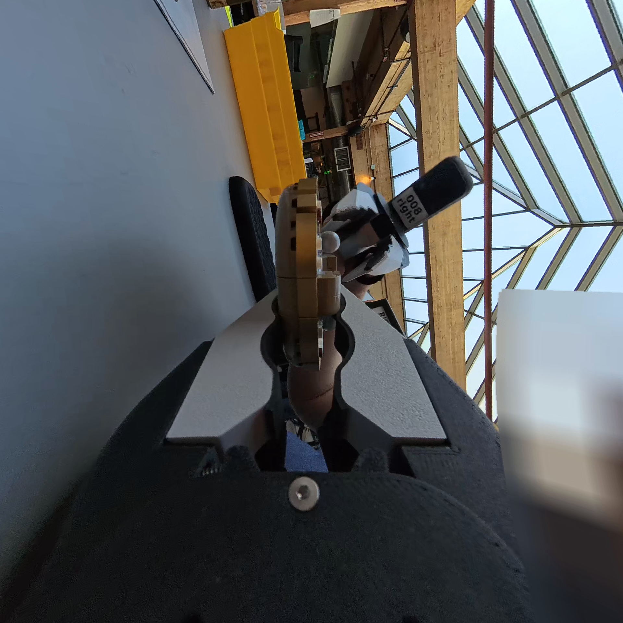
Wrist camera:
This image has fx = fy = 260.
Operator: What's the distance between the surface at <306, 270> and the surface at <30, 5>?
Robot: 12.4 centimetres
Operator: What's the distance between the surface at <304, 456> and the surface at <34, 393>?
Robot: 31.8 centimetres
Operator: What's the distance between the surface at <112, 557> and the surface at <458, 492>?
Robot: 6.4 centimetres
Operator: Of the two, the surface at <34, 393> and the surface at <112, 557>, which is closest to the camera?
Robot: The surface at <112, 557>
